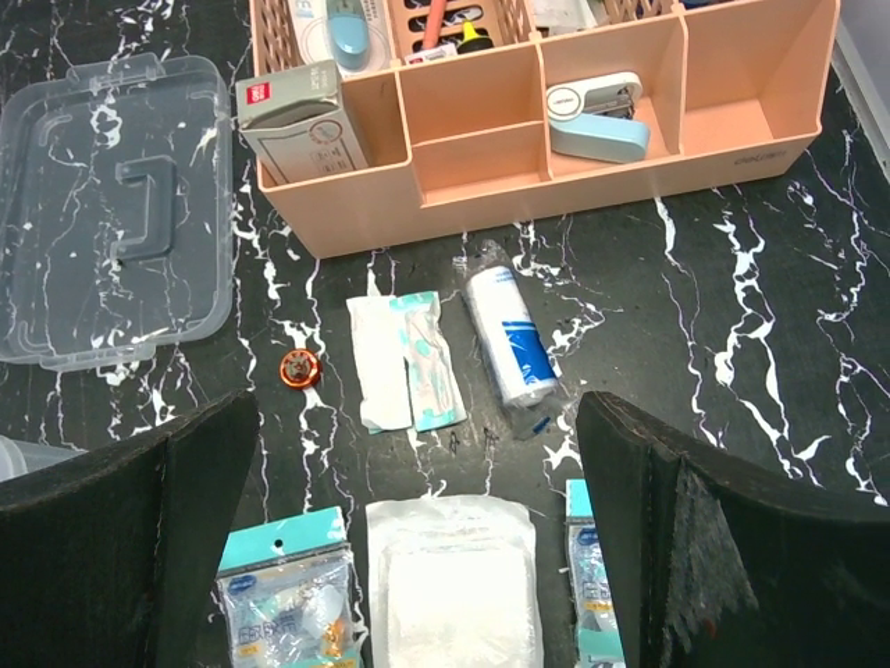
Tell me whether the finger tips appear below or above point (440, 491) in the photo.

The finger tips appear above point (440, 491) in the photo.

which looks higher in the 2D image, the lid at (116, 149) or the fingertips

The lid at (116, 149) is higher in the 2D image.

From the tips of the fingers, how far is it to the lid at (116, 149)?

I estimate 39.9 cm.

